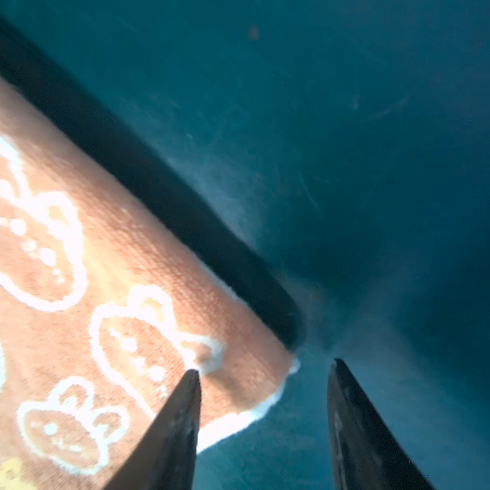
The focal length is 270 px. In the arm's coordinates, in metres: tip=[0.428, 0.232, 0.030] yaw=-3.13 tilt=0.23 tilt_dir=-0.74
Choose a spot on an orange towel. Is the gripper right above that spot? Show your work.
Orange towel: at (42, 312)
Spot straight below the gripper: (252, 373)
Gap right in the image: about -0.087 m
Gap up in the image: about 0.013 m
Image right, in the arm's axes = (cos(yaw), sin(yaw)) = (cos(-3.13), sin(-3.13)) = (-1.000, -0.012)
Image up, in the arm's axes = (-sin(yaw), cos(yaw)) = (0.012, -1.000)
Move = gap right * image right + gap up * image up = -0.087 * (-1.000, -0.012) + 0.013 * (0.012, -1.000) = (0.087, -0.012) m
New position = tip + move = (0.428, 0.232) + (0.087, -0.012) = (0.515, 0.220) m
Distance to move = sqrt(0.087^2 + (-0.012)^2) = 0.088 m
Lined up (within 0.02 m)? 0.088 >= 0.02, so no
